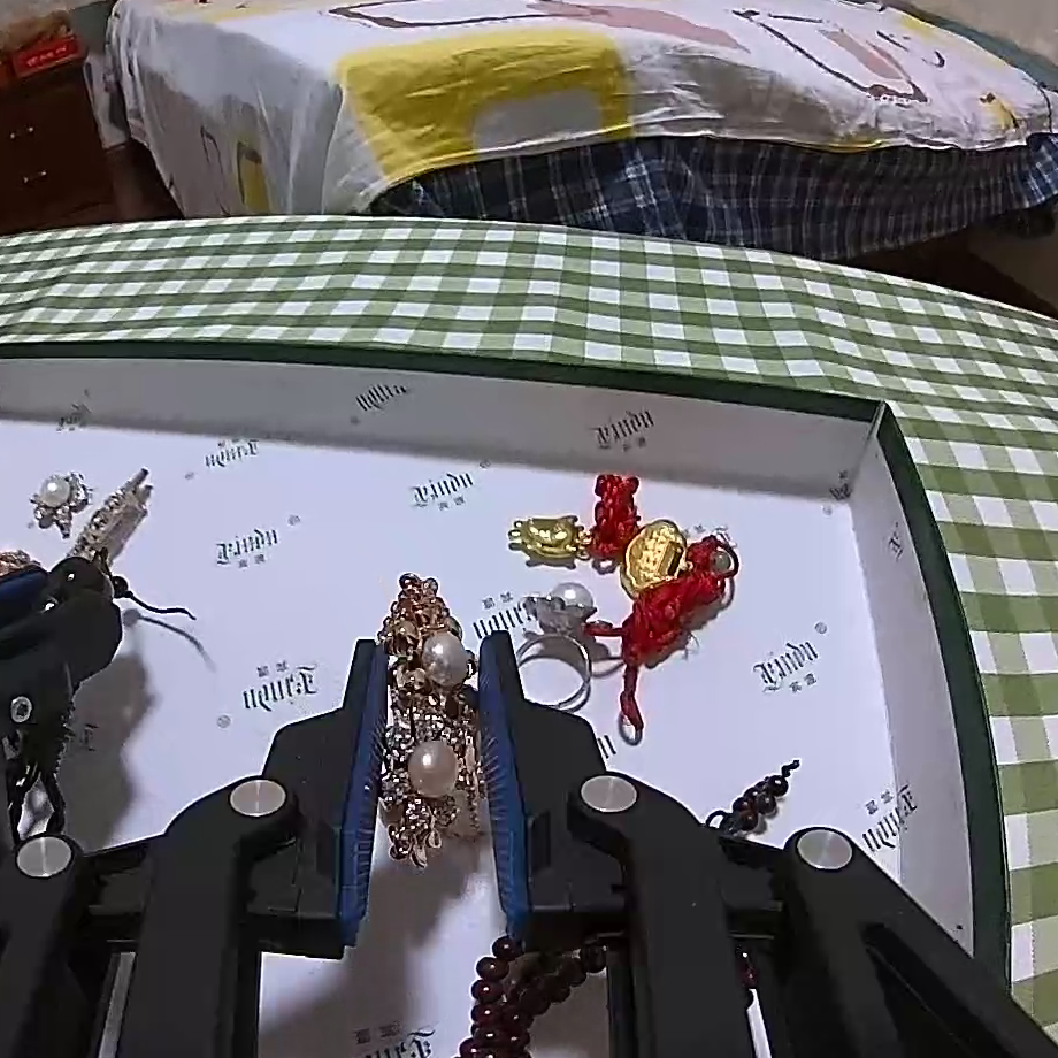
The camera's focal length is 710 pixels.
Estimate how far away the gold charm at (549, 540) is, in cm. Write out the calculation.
Physical span ≈ 2.1 cm
Endpoints: (510, 540), (588, 540)
Span in the image = 588 - 510 = 78 px
Distance = focal length * physical span / span in the image = 710 * 2.1 / 78 = 19.1 cm
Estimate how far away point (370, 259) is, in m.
0.358
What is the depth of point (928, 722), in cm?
12.2
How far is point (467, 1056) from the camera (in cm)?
9.6
